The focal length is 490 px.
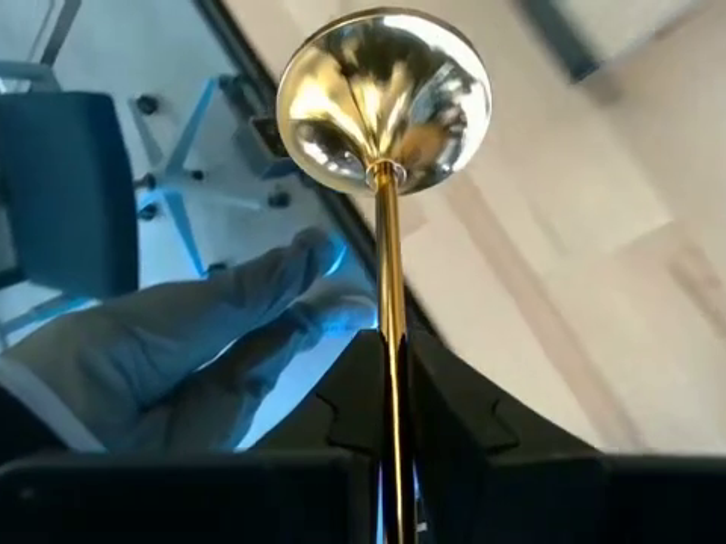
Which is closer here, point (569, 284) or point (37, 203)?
point (569, 284)

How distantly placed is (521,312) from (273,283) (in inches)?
32.78

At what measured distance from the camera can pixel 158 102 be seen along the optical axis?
1.66 metres

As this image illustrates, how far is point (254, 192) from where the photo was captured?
1506mm

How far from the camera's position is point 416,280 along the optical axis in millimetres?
410

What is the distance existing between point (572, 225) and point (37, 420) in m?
0.73

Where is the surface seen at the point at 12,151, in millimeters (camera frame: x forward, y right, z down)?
(1211, -888, -305)

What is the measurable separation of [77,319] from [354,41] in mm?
841

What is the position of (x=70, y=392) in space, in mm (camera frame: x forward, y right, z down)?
(713, -434, 178)

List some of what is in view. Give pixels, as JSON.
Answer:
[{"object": "slim gold candle stick holder", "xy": [386, 227]}]

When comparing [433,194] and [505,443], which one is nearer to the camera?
[505,443]

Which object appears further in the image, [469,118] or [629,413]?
[629,413]

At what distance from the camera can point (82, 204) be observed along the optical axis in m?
1.12

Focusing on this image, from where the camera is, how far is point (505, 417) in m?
0.07

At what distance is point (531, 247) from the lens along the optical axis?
0.36 m

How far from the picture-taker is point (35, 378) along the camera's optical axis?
703mm

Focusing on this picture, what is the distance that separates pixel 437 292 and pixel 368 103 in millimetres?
289

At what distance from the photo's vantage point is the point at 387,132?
0.13m
